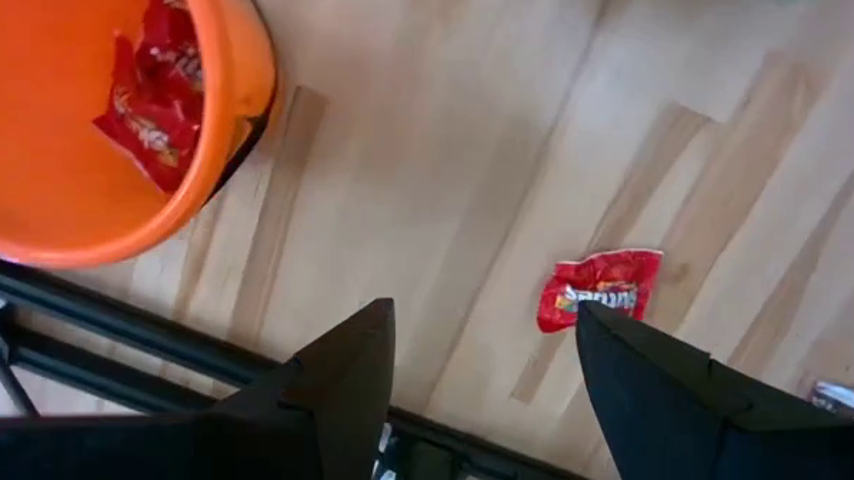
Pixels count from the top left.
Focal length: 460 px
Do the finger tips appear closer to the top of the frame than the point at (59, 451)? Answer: Yes.
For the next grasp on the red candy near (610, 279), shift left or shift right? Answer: That's right.
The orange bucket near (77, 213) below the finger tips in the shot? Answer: No.
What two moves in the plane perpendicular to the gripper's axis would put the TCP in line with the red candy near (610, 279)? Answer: Move the gripper 3.9 inches to the right and 2.9 inches down.
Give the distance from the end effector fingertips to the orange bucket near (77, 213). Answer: The fingertips are 9.0 inches from the orange bucket.
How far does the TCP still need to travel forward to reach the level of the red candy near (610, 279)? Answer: I'd say 7.2 inches.
